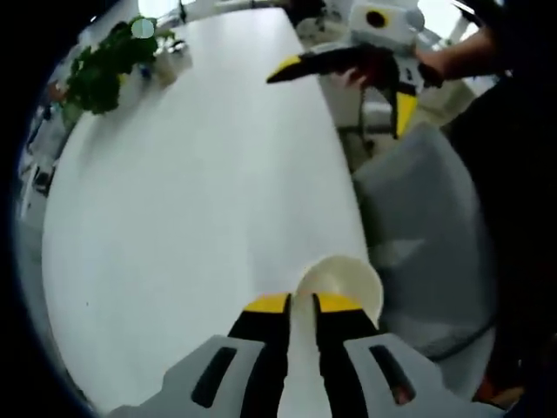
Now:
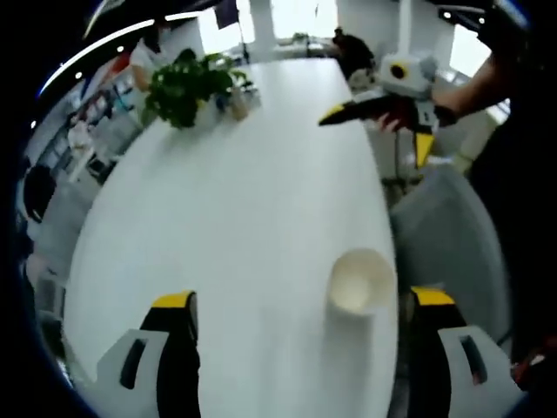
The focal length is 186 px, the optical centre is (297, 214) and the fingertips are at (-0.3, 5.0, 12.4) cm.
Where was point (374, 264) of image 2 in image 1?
[351, 269]
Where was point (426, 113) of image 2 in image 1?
[409, 70]
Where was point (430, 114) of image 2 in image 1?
[413, 72]
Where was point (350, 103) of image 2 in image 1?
[307, 54]
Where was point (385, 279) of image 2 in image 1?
[366, 283]
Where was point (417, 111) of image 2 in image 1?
[397, 66]
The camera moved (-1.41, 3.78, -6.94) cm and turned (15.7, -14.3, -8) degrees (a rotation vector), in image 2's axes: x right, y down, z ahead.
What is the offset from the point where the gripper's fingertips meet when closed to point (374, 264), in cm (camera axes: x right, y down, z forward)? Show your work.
Match in image 1: (351, 269)
Lens distortion: small
Without the rotation = (351, 269) rotated by (-15.7, 14.3, 8) degrees = (405, 356)
Shift in y = 356 - 264 = 92 px
Pixels from centre = 356 - 214 = 142 px
Depth = (focal length * move down - pixels from centre * move ahead) / shift = (186 * 3.78 - 142 * (-6.94)) / 92 = (703.08 - (-985.48)) / 92 = 1688.56 / 92 = 18.4 cm
Right of the camera ≈ 8.3 cm
Down from the camera ≈ 5.4 cm
From the fingertips = (right, down, depth) - fingertips = (8.3, 5.4, 18.4) - (-0.3, 5.0, 12.4) = (8.6, 0.4, 6.0) cm
Between the fingers? no
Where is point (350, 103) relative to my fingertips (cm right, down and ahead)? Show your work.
Match in image 1: (307, 54)
Lens distortion: too large to triangulate
Depth by eye ≈ 24.2 cm
Right of the camera ≈ 8.1 cm
Down from the camera ≈ -17.2 cm
From the fingertips = (right, down, depth) - fingertips = (8.1, -17.2, 24.2) - (-0.3, 5.0, 12.4) = (8.4, -22.2, 11.8) cm
Between the fingers? no
